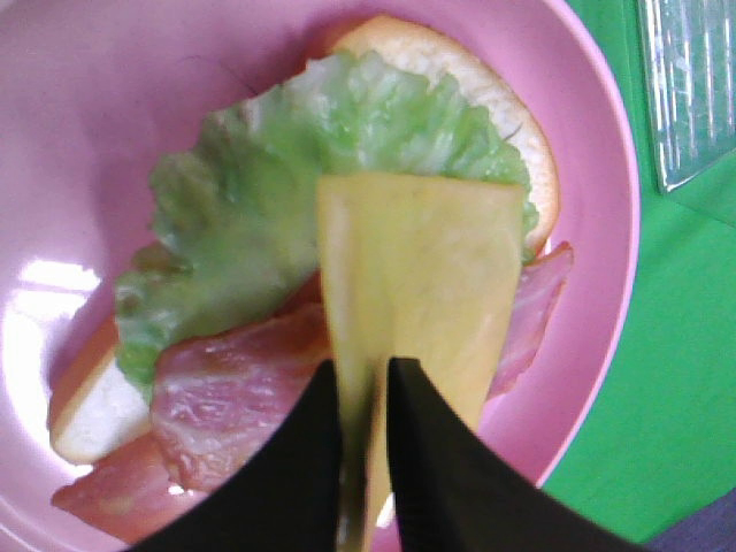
Q: Looking at the gripper, is the green cloth at 650,457 off to its left or its right? Tell me briefly.
A: Right, no doubt.
Q: What's the vertical misalignment between the gripper heading and the green cloth at 650,457, seen in the wrist cam (mm)? A rough figure will do. Tell me briefly.
A: 129 mm down in the wrist view.
Q: Is the gripper lined up with the slice at 420,252 to within 40 mm? Write 1 for yes and 0 for no.
A: 1
Q: Give me the in-plane correction for aiming the gripper at the plate at 110,83. Measure in mm. A rough figure will do. Tell me briefly.
A: 54 mm left and 63 mm up.
Q: Along the approach direction, how far is the plate at 110,83 past the fingertips (mm)? A rough figure will do. Tell me briefly.
A: That'd be 26 mm.
Q: Along the direction of approach, how far does the green cloth at 650,457 lie ahead of the tips (mm)? A rough figure will do. Tell me briefly.
A: 132 mm ahead.
